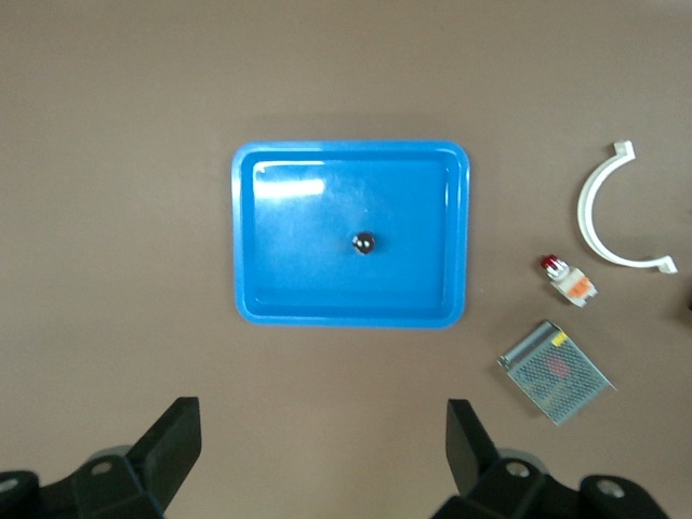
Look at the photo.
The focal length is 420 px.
Quick one: is the blue tray under 800 mm wide?
Yes.

distance from camera to the blue tray? Use a full sentence.
By my estimate, the blue tray is 625 mm from the camera.

